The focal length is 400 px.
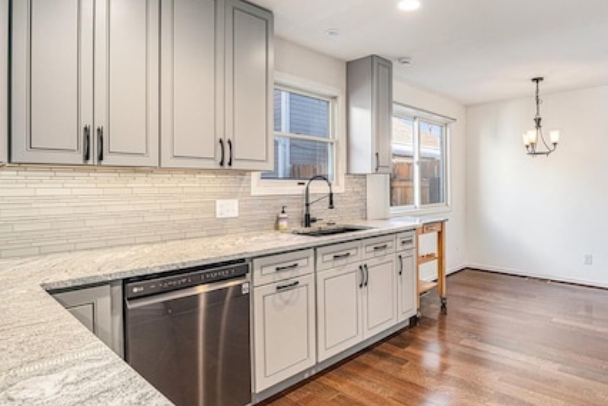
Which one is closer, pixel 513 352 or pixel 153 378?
pixel 153 378

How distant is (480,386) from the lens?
96.9 inches

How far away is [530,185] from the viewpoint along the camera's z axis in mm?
5055

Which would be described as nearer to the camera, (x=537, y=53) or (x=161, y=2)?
(x=161, y=2)

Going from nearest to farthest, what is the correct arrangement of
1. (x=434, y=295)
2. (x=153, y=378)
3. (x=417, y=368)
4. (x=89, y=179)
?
(x=153, y=378)
(x=89, y=179)
(x=417, y=368)
(x=434, y=295)

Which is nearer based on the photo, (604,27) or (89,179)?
(89,179)

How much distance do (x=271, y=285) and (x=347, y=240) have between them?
69 centimetres

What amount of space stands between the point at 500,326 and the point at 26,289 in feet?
11.1

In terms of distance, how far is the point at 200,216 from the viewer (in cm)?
273

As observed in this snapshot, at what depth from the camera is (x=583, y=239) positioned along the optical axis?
183 inches

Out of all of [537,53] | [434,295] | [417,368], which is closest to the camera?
[417,368]

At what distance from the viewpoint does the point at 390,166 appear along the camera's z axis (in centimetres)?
384

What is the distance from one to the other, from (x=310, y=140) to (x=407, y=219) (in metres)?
1.34

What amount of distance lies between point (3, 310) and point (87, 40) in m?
1.31

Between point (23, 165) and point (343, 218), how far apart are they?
2409 mm

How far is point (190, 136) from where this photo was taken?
238cm

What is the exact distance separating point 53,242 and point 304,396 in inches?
63.8

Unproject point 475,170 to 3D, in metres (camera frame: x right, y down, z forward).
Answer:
(2.49, -0.47, 5.59)

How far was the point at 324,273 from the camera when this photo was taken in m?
2.65

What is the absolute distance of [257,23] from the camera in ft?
8.68

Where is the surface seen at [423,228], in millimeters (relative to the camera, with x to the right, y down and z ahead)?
(1159, 236, 3798)

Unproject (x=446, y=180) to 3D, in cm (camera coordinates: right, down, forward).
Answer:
(197, -31, 538)

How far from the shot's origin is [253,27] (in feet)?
8.61
